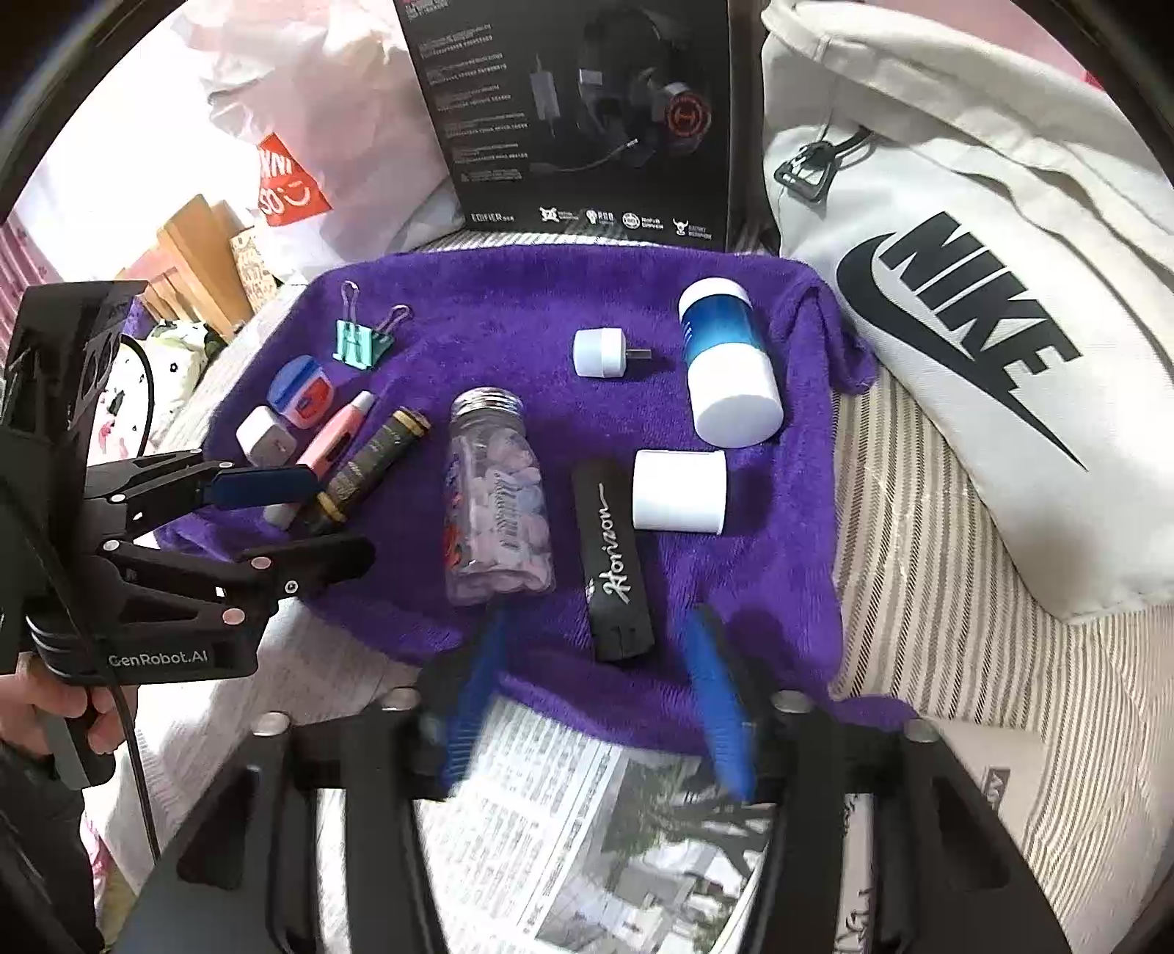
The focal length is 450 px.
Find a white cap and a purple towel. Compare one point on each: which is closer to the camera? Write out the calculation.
White cap: pixel (679, 488), depth ≈ 14.9 cm
Purple towel: pixel (499, 316), depth ≈ 24.4 cm
Compare the depths: 14.9 < 24.4
Answer: white cap
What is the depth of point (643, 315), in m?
0.225
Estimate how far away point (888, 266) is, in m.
0.149
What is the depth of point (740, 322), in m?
0.172
